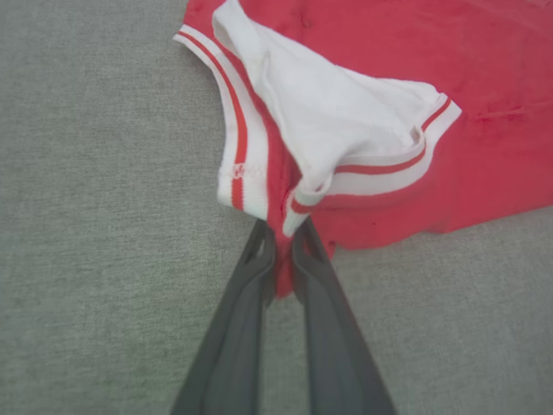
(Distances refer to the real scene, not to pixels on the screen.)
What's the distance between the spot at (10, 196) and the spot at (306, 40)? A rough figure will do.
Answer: 20 centimetres
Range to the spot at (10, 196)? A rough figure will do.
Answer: 15 centimetres
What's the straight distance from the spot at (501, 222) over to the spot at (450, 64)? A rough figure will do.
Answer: 13 centimetres
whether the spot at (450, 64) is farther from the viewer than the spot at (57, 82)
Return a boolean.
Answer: true
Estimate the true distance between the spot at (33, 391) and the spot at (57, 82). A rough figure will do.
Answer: 16 centimetres
